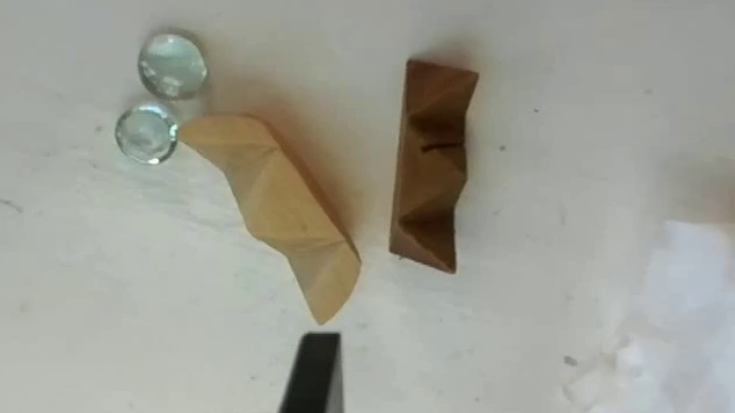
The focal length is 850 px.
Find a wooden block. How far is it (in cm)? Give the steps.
Position in the image: (283, 205)
Edge pixels: (213, 115), (348, 296)
Apparent size = sqrt((348 - 213)^2 + (296 - 115)^2) = 226 px
Physical size: about 6.8 cm
Depth = focal length * physical size / apparent size = 850 * 6.8 / 226 = 25.6 cm
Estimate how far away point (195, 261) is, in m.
0.28
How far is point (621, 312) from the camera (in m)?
0.30
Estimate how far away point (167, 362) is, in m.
0.29
